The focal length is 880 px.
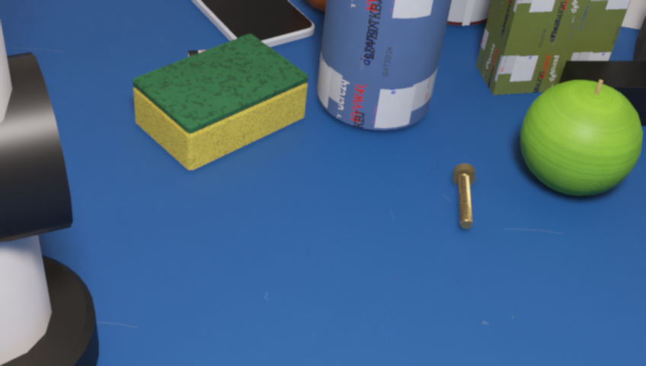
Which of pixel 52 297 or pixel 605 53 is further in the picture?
pixel 605 53

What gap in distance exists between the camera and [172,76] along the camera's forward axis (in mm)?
593

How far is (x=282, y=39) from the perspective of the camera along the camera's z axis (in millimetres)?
699

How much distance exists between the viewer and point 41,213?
355mm

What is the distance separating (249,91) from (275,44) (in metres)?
0.12

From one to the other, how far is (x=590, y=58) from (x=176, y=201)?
1.108ft

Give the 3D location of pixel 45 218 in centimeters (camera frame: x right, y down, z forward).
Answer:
(-11.4, 1.4, 35.9)

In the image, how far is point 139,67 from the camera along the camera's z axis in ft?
2.17

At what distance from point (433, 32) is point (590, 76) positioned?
138mm

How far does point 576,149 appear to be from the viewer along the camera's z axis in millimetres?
550

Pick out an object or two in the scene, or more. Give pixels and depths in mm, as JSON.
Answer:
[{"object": "sponge", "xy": [219, 100], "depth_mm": 578}, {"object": "bolt", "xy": [464, 183], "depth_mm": 579}]

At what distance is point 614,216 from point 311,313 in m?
0.23

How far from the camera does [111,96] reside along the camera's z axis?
633 millimetres

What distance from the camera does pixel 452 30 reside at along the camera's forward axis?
74.4 cm

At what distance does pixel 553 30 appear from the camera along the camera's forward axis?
0.65 m

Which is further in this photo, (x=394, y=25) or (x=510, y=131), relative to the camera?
(x=510, y=131)

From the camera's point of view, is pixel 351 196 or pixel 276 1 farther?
pixel 276 1

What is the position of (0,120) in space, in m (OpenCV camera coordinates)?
(-0.124, -0.024, 0.336)
